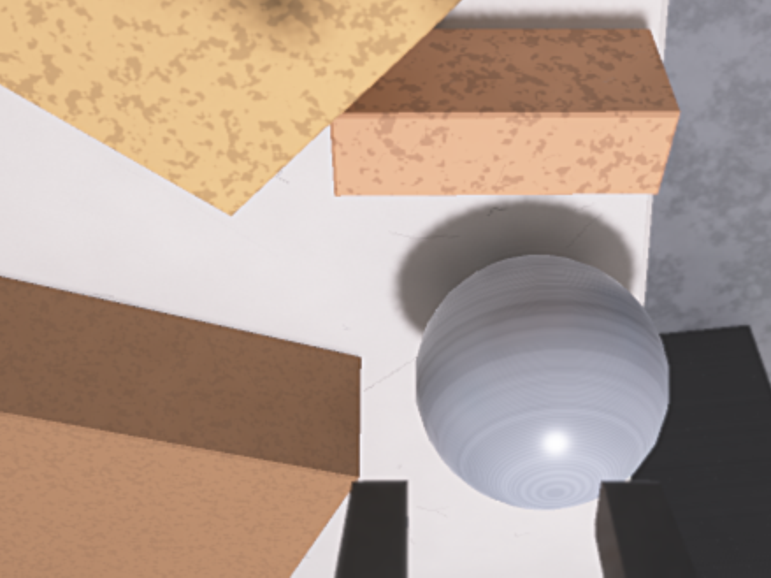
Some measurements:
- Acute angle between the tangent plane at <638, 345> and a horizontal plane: 77°
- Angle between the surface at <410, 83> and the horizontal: 90°
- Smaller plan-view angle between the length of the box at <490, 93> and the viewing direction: 90°
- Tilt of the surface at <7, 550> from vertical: 90°
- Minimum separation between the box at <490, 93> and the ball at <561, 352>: 3.2 cm
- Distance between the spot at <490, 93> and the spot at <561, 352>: 6.4 cm
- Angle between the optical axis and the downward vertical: 48°
